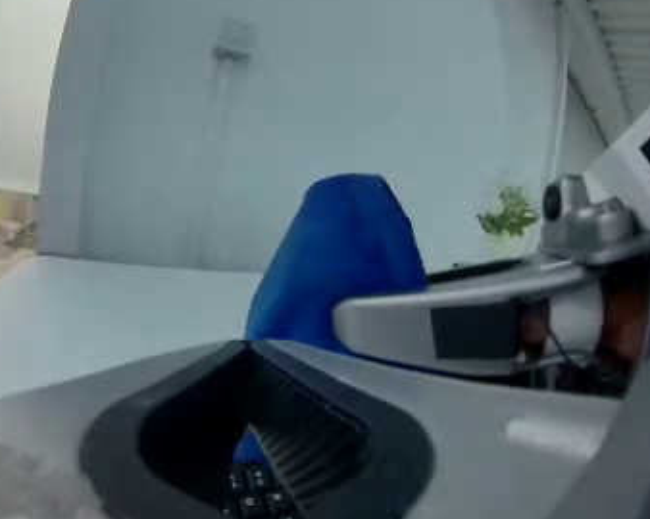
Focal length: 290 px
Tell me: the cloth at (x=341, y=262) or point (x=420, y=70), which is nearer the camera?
It's the cloth at (x=341, y=262).

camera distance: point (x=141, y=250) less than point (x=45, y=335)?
no

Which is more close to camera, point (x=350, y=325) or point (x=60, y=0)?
Going with point (x=350, y=325).

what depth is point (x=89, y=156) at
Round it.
17 in from the camera.

